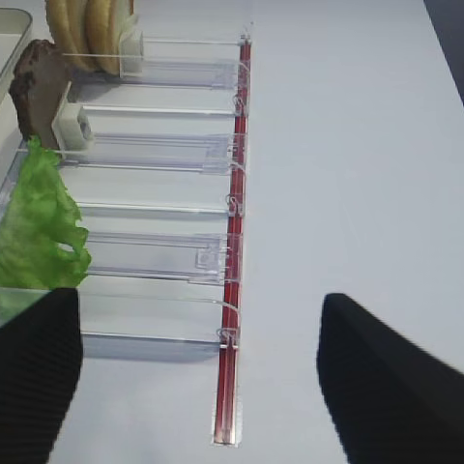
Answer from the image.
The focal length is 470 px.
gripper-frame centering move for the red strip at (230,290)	1.8 cm right, 9.7 cm down
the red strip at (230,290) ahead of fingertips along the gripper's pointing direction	17.7 cm
